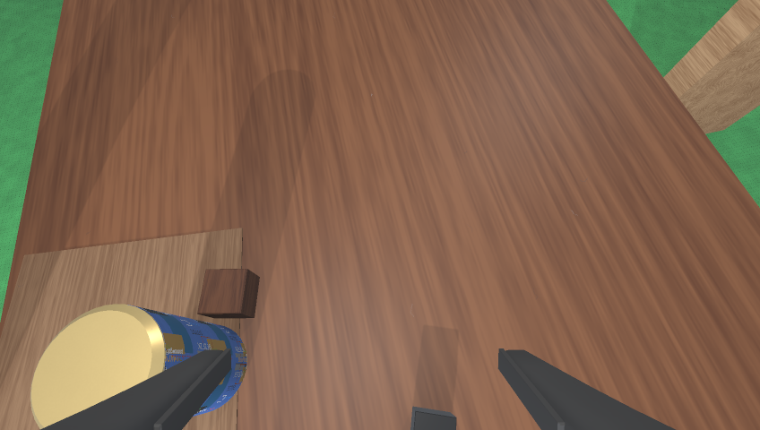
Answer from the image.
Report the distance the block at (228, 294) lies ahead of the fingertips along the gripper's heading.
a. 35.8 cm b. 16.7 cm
b.
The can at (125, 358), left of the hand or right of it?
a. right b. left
b.
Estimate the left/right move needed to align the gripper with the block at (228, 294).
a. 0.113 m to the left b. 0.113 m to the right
a.
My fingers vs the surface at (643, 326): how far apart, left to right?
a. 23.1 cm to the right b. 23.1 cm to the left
a.
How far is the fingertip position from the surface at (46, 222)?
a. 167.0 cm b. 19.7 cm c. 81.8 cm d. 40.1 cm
d.
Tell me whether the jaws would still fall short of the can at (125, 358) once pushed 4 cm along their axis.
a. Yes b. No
a.
